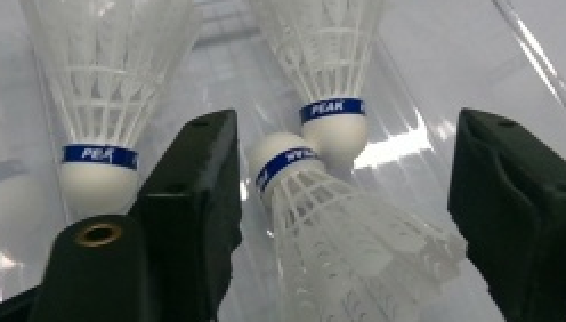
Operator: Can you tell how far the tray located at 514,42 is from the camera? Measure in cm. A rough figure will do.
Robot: 25
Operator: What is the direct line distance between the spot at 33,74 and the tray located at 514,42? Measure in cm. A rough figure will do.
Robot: 23
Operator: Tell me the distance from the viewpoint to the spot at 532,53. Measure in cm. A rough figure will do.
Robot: 24
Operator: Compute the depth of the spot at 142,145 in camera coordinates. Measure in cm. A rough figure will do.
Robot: 21
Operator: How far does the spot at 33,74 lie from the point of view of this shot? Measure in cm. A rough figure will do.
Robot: 22
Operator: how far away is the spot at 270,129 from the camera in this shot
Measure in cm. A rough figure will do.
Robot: 21
